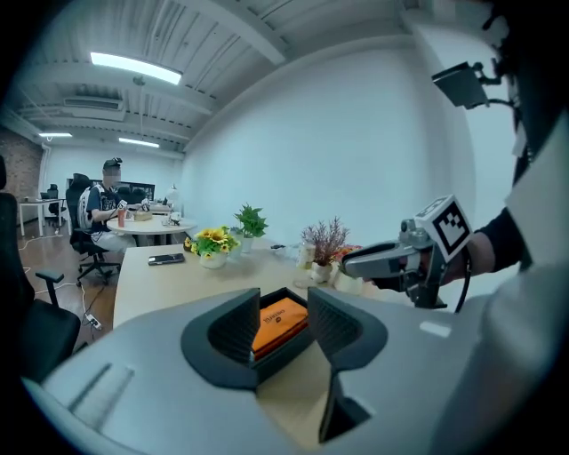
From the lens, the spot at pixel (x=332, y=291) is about 9.8 cm away.
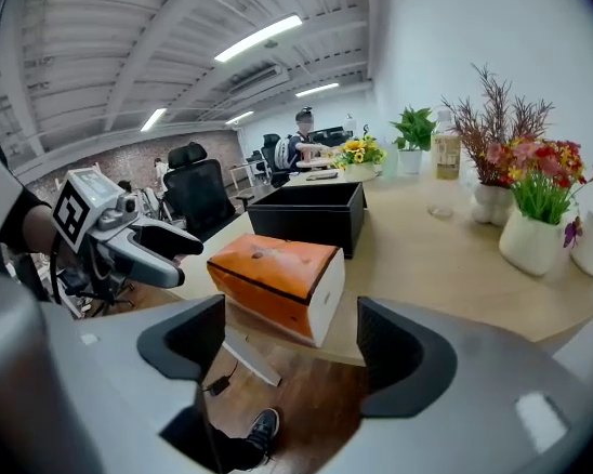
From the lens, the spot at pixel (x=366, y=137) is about 55.6 cm away.
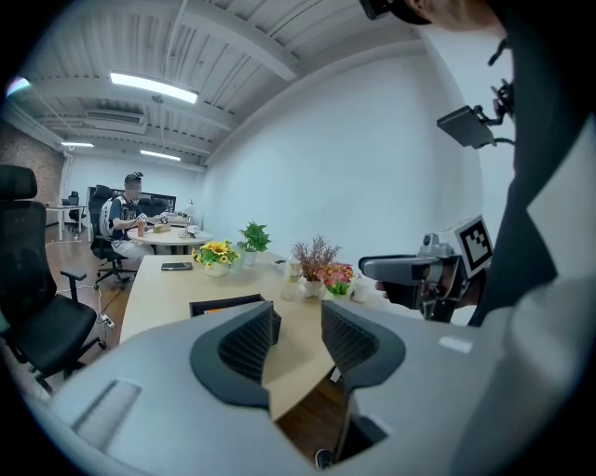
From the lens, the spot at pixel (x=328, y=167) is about 100.5 cm away.
